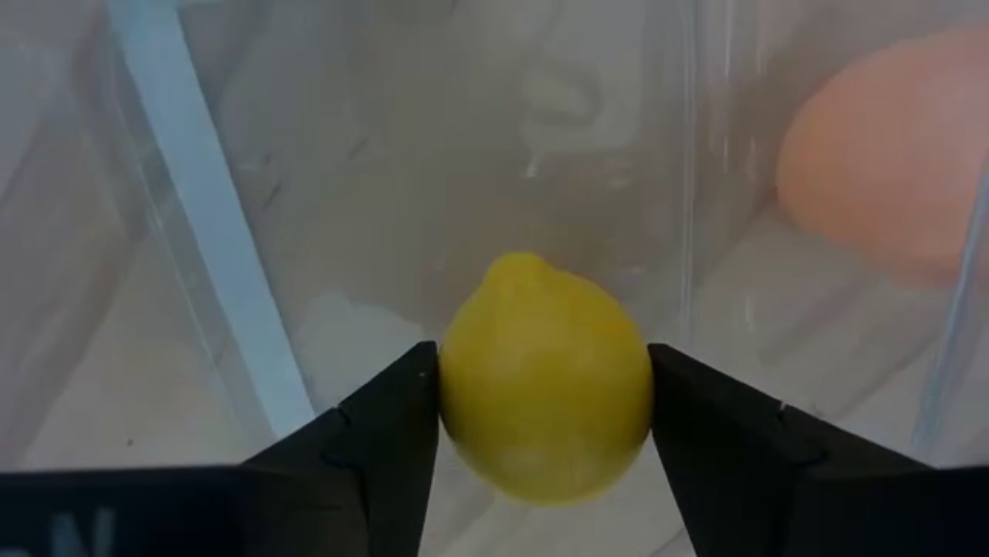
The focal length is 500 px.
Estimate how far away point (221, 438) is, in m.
0.129
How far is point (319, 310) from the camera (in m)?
0.118
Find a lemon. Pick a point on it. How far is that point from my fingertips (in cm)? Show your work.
Where the fingertips would meet: at (544, 371), depth ≈ 11.0 cm
Lemon: at (544, 356), depth ≈ 8.3 cm
Ahead = object depth - fingertip depth = 8.3 - 11.0 = -2.7 cm
Right of the fingertips ≈ -0.2 cm
Down from the fingertips ≈ -0.7 cm
Distance = sqrt(ahead^2 + right^2 + down^2) = sqrt((-2.7)^2 + (-0.2)^2 + (-0.7)^2) = 2.8 cm
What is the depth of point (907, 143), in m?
0.080
